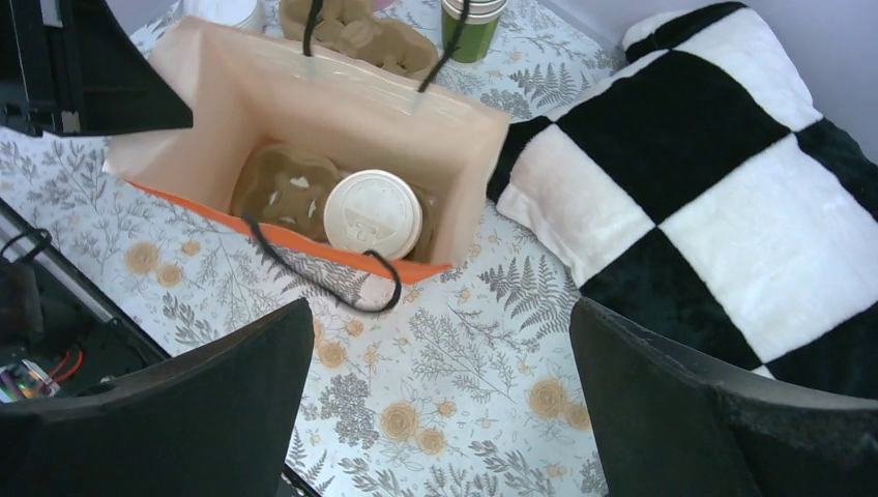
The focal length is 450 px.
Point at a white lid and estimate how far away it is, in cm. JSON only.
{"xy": [373, 214], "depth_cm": 40.8}
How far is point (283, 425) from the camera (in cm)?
12.2
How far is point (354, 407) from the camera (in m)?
0.500
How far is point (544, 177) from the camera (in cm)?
47.0
